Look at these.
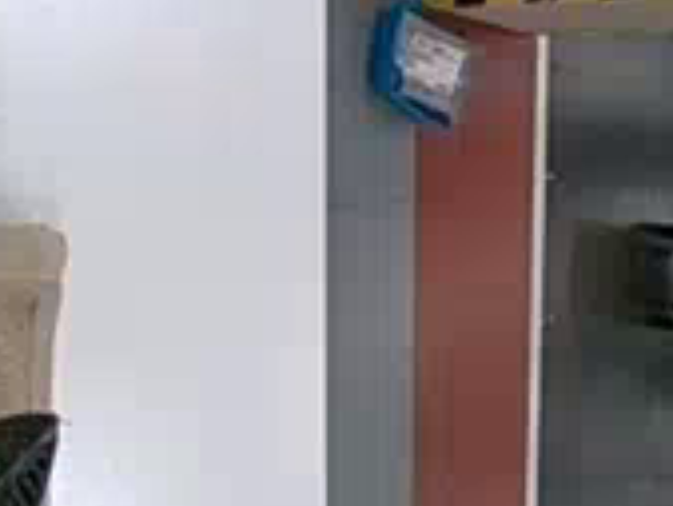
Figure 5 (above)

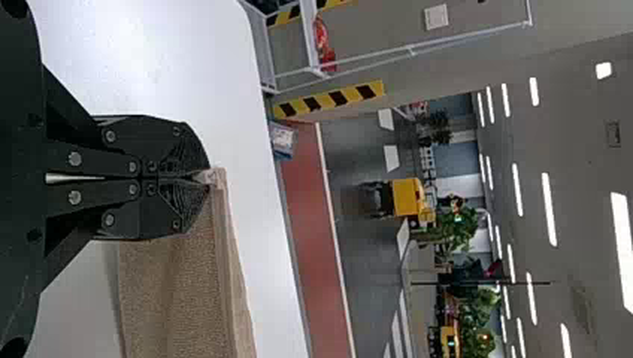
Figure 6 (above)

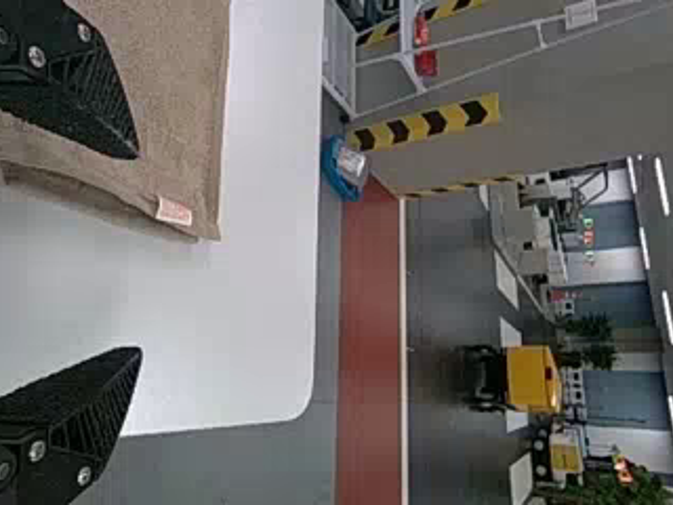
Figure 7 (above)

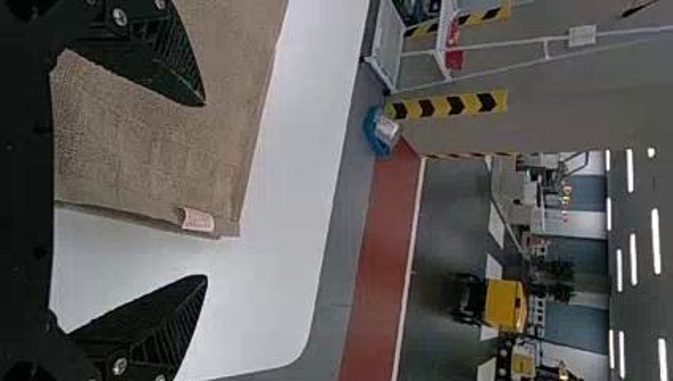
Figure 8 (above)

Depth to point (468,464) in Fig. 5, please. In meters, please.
2.60m.
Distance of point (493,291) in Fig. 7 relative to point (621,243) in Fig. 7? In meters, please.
8.33m.
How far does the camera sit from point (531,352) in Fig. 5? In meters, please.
2.99m.
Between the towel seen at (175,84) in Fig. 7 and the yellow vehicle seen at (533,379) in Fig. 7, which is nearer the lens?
The towel.
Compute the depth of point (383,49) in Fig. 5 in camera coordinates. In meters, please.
1.92m.
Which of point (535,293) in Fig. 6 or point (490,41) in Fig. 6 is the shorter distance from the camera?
Point (490,41) in Fig. 6.
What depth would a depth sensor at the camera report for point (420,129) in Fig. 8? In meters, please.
2.54m.
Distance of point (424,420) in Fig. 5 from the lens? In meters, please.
2.32m.
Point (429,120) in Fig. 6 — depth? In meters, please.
13.18m.
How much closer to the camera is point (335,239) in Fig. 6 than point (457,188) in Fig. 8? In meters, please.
1.03m.
